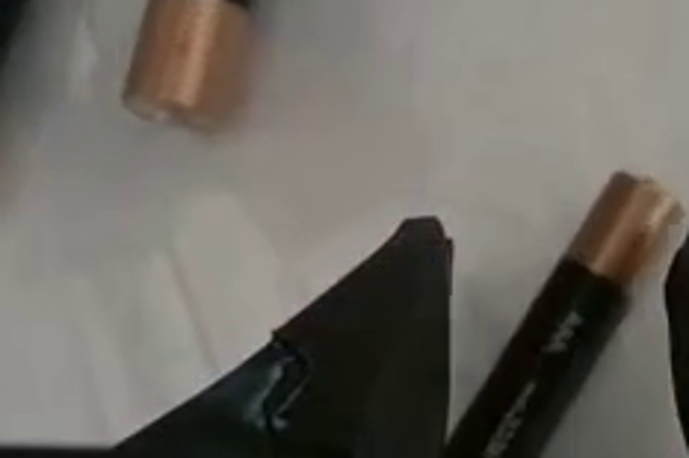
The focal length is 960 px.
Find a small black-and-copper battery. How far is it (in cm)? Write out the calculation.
Pixel: (527, 385)
Edges: (523, 318), (597, 363)
Size in pixels = √((597 − 523)² + (363 − 318)²) = 87 px
Actual size ≈ 1.0 cm
Depth = focal length × actual size / size in pixels = 960 × 1.0 / 87 = 11.0 cm
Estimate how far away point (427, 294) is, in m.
0.087
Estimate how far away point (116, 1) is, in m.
0.144
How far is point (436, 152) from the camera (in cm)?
13.0
